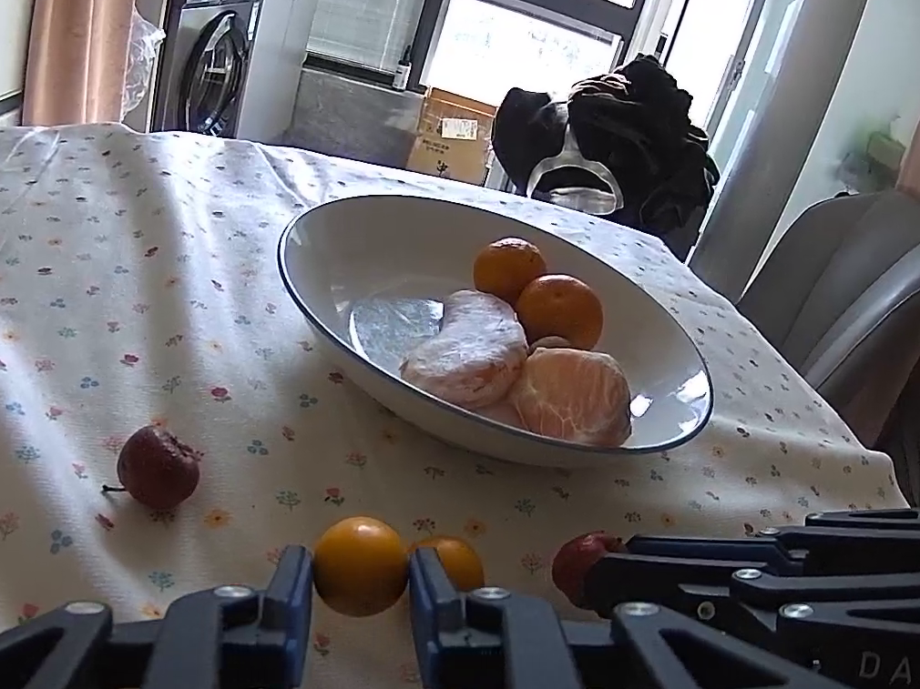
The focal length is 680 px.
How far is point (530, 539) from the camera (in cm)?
23.4
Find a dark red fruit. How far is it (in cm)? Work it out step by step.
Location: (156, 467)
Endpoints: (125, 444), (190, 495)
Size in the image = sqrt((190 - 125)^2 + (495 - 444)^2) = 83 px
Actual size: about 2.5 cm
Distance = focal length * actual size / size in the image = 680 * 2.5 / 83 = 20.5 cm
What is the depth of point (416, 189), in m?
0.51
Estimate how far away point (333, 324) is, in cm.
29.0
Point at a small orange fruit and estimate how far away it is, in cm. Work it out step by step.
Location: (506, 265)
Endpoints: (483, 291), (531, 243)
Size in the image = sqrt((531 - 483)^2 + (291 - 243)^2) = 68 px
Actual size: about 3.6 cm
Distance = focal length * actual size / size in the image = 680 * 3.6 / 68 = 36.0 cm
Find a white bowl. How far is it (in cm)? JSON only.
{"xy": [373, 265], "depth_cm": 33.7}
